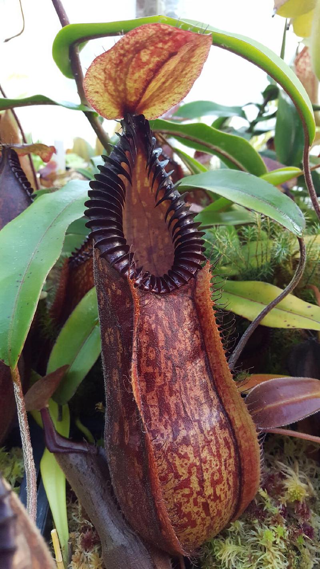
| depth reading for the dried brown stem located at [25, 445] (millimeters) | 152 |
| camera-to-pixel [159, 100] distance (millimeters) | 160 |
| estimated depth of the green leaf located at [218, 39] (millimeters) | 175 |
